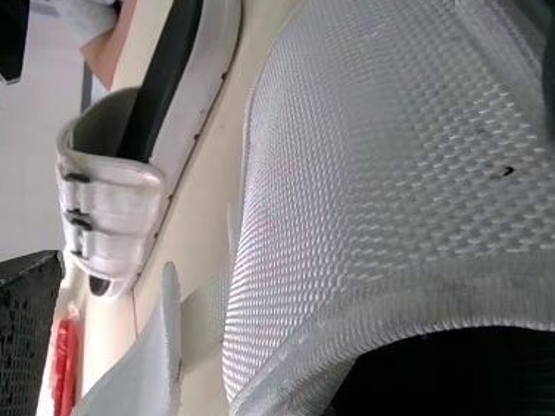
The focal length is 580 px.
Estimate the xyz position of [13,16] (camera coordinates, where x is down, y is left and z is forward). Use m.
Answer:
(-0.049, 0.068, 0.143)

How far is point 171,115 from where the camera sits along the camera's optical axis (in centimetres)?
31.9

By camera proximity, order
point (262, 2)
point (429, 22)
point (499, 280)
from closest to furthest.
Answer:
point (499, 280), point (429, 22), point (262, 2)

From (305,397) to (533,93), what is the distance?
0.045m

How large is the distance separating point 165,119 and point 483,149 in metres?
0.267

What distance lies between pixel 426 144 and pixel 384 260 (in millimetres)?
17

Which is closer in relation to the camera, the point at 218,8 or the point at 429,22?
the point at 429,22

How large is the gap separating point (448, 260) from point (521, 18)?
3.0 centimetres

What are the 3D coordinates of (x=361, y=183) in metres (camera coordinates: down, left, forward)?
(-0.003, -0.011, 0.081)

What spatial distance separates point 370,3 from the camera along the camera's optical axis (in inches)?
4.13

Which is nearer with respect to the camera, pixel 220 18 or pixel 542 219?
pixel 542 219

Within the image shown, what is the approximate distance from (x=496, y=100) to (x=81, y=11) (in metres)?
1.108

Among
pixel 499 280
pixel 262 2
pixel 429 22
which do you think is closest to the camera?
pixel 499 280

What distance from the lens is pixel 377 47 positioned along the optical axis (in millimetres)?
96

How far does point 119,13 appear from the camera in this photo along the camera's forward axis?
1034mm

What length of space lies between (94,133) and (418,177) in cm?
33.4

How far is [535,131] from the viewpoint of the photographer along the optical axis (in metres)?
0.069

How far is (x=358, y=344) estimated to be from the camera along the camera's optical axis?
6.7cm

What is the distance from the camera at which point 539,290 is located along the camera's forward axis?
0.192 ft

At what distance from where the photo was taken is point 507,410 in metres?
0.087

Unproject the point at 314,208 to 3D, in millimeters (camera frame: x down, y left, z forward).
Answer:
(0, -5, 88)

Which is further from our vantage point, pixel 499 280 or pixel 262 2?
pixel 262 2

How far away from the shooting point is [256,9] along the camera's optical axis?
309mm
